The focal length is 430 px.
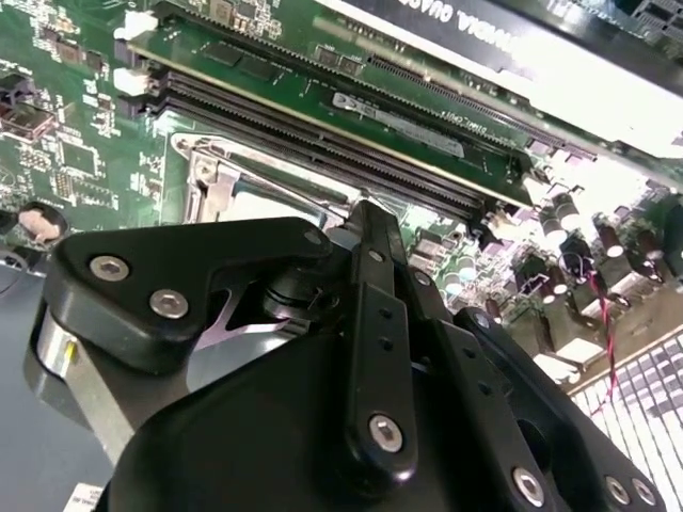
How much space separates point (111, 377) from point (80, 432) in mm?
171

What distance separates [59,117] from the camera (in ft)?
0.577

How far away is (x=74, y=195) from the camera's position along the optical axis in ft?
0.676

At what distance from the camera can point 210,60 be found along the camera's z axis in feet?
0.419

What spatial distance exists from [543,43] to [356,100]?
0.077m

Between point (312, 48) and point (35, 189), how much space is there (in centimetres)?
15.9

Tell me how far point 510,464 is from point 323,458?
1.17 inches

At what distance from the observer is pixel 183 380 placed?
2.91 inches

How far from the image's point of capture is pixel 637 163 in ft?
0.271

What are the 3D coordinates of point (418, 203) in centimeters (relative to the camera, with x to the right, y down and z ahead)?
(3.3, -2.1, 17.8)

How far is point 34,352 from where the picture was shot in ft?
0.257

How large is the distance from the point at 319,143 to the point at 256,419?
0.122m

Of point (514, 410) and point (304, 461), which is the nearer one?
point (304, 461)

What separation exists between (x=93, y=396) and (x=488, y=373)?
0.074 metres

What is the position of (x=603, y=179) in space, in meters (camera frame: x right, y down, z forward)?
(0.103, -0.029, 0.164)

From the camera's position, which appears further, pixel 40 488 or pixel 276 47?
pixel 40 488

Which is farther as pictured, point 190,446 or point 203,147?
point 203,147

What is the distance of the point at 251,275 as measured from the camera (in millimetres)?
96

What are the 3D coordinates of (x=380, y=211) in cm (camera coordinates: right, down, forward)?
(1.4, -1.5, 15.0)

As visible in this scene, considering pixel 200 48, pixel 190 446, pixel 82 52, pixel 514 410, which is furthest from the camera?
pixel 82 52

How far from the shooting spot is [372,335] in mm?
81

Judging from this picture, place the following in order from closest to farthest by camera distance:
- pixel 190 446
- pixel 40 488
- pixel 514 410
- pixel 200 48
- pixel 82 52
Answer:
1. pixel 190 446
2. pixel 514 410
3. pixel 200 48
4. pixel 82 52
5. pixel 40 488

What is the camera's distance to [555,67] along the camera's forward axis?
7.4cm
